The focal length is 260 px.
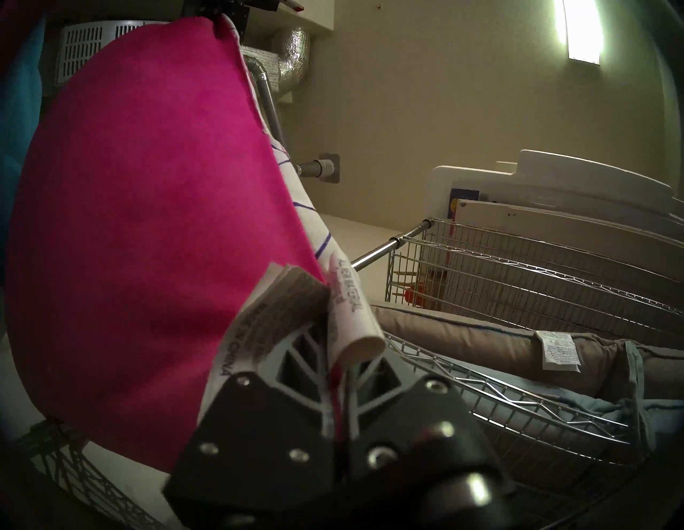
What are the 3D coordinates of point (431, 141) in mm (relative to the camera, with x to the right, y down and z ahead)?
(719, -909, 1937)

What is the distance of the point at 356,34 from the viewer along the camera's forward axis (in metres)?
1.994

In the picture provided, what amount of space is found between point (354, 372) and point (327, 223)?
2.524m

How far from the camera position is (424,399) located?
0.069 meters

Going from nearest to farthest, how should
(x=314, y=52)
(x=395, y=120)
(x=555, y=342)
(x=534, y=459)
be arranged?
1. (x=534, y=459)
2. (x=555, y=342)
3. (x=395, y=120)
4. (x=314, y=52)

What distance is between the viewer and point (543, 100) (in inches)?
54.44

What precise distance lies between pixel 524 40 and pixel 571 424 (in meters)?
2.170

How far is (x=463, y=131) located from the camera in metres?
1.769

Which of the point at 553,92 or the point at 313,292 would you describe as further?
the point at 553,92

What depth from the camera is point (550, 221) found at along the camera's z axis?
65.1 cm

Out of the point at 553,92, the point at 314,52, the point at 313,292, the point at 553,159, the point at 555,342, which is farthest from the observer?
the point at 314,52

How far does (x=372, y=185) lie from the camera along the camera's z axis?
237.8 cm

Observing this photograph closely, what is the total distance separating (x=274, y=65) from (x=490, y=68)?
167.8cm

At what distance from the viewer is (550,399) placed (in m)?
0.260

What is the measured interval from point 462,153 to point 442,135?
0.206m

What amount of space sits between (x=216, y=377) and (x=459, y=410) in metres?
0.083

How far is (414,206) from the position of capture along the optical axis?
2.194m

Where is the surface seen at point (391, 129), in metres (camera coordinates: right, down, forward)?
(0.441, -1.080, 2.103)

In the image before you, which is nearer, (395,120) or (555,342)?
(555,342)

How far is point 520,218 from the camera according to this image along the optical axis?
2.301 feet

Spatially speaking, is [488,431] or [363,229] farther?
[363,229]

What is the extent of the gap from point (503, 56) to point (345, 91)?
1327 mm

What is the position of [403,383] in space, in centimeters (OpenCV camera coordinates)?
(2.0, 3.7, 7.6)
